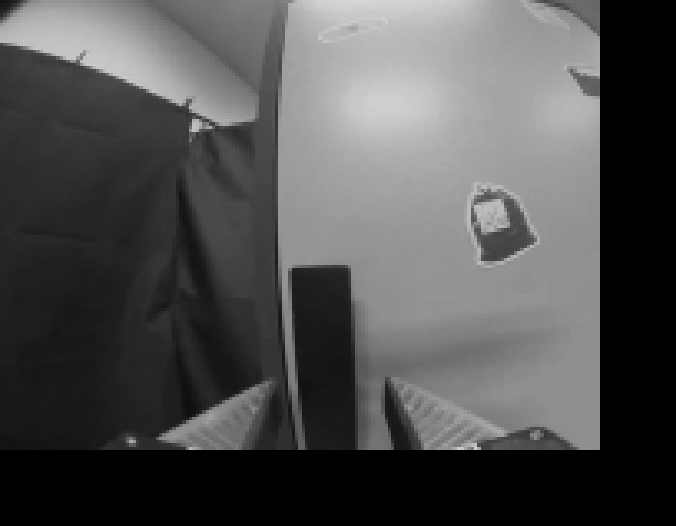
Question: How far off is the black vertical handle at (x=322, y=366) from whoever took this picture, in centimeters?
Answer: 14.4

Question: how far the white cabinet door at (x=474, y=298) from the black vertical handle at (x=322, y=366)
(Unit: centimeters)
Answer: 9.9

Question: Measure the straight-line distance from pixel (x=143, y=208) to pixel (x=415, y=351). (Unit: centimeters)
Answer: 52.2

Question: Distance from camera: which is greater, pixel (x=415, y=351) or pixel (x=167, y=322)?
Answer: pixel (x=167, y=322)

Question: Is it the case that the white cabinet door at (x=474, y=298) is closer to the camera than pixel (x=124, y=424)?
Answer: yes

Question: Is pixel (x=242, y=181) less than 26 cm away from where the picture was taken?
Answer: no

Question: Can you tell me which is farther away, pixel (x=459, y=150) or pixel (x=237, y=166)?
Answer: pixel (x=237, y=166)

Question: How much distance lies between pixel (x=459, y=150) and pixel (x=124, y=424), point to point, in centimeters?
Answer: 61.5

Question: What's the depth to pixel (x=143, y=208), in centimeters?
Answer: 50.1

